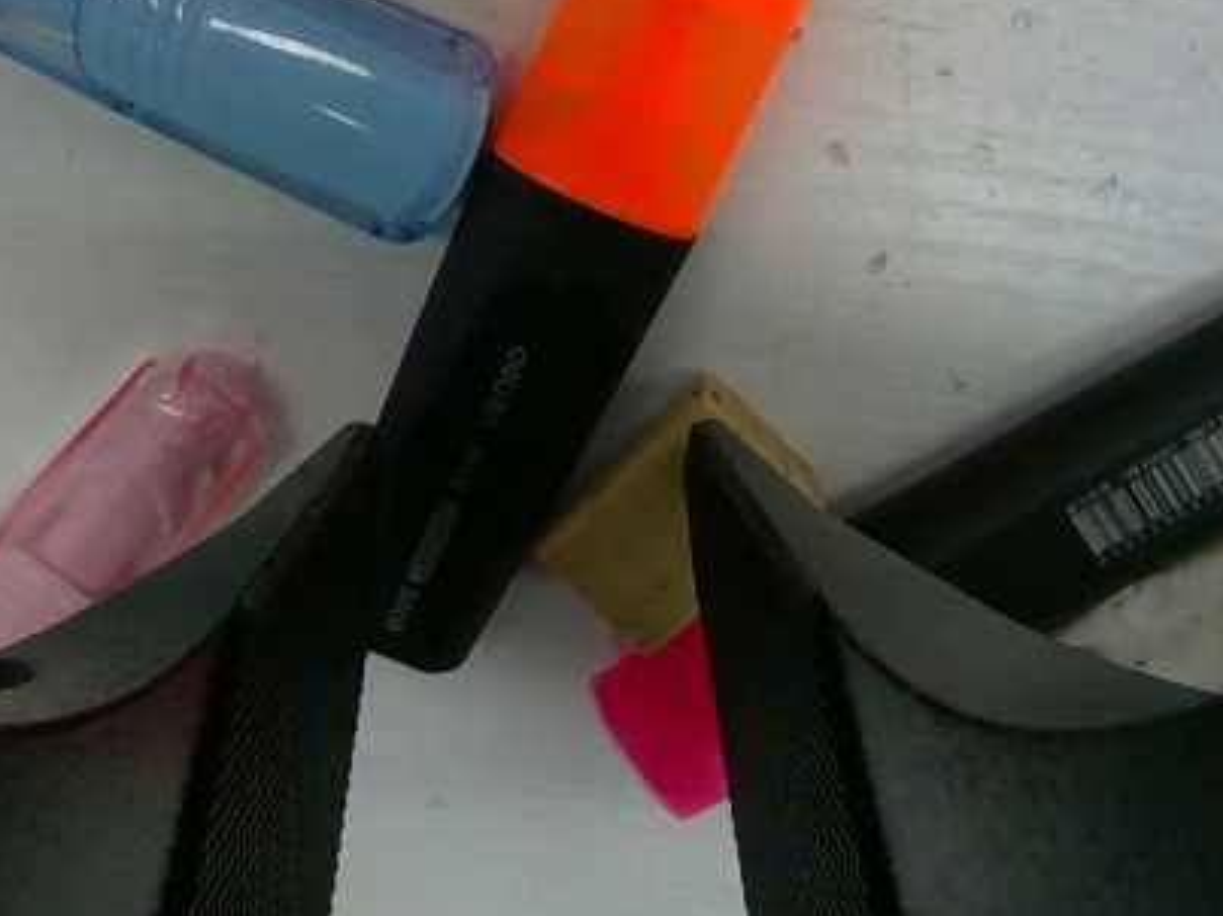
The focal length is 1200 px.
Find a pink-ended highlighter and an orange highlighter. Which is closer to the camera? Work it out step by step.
Pink-ended highlighter: at (153, 468), depth ~ 16.0 cm
Orange highlighter: at (593, 192), depth ~ 13.8 cm
Depths: 13.8 < 16.0
Closer: orange highlighter
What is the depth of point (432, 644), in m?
0.165
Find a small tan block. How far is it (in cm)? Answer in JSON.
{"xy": [620, 544], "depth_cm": 15.7}
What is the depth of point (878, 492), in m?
0.163
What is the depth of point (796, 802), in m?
0.086
